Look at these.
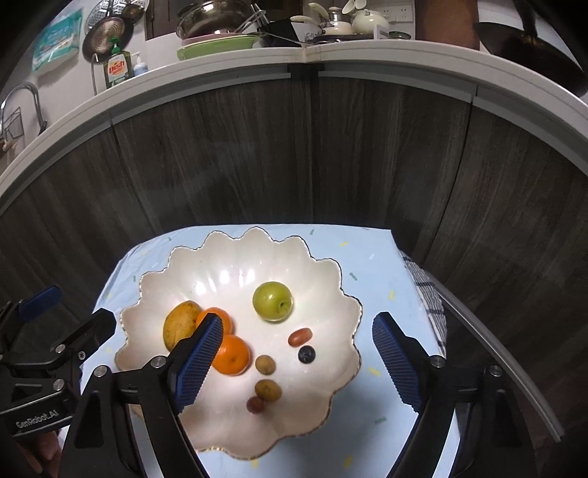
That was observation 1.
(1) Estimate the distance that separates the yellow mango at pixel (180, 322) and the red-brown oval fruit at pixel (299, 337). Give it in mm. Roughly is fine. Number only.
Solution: 147
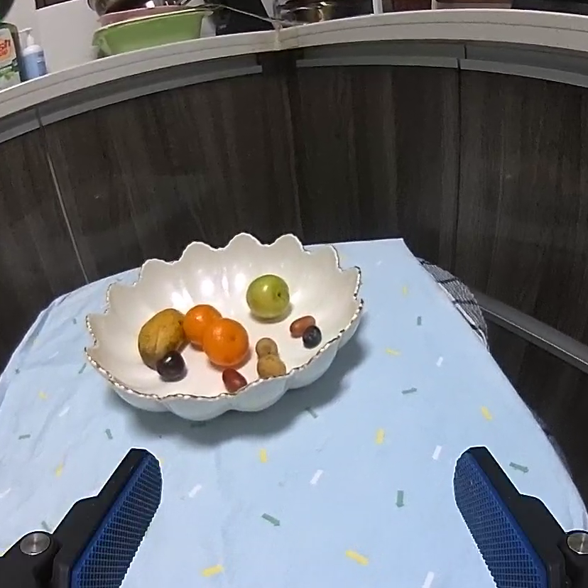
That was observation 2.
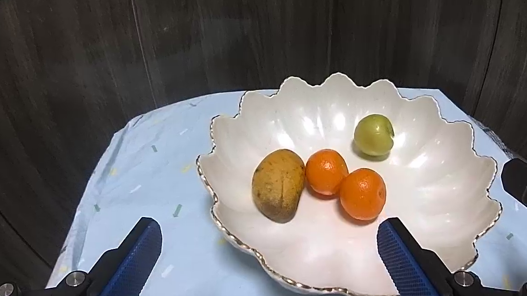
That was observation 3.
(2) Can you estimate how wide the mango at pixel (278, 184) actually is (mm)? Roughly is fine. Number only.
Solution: 48
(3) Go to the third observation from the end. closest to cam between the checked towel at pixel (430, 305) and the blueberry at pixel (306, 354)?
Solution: blueberry
